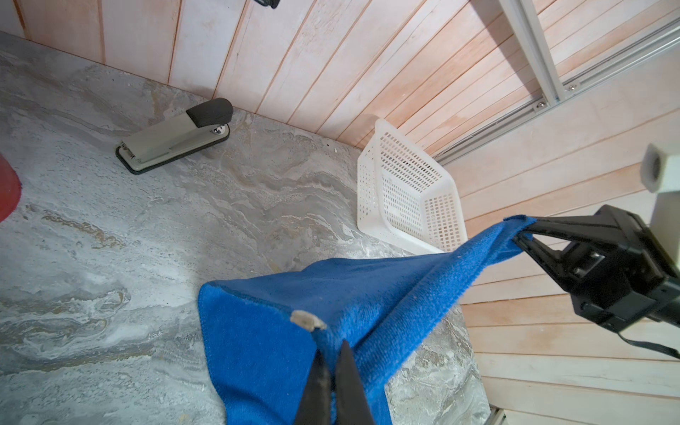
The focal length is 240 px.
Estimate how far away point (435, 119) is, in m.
0.631
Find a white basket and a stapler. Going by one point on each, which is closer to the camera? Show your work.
White basket: pixel (409, 213), depth ≈ 69.3 cm
Stapler: pixel (197, 129), depth ≈ 32.3 cm
Compare the depths: 32.3 < 69.3
Closer to the camera: stapler
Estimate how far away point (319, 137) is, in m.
0.547
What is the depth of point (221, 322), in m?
0.283
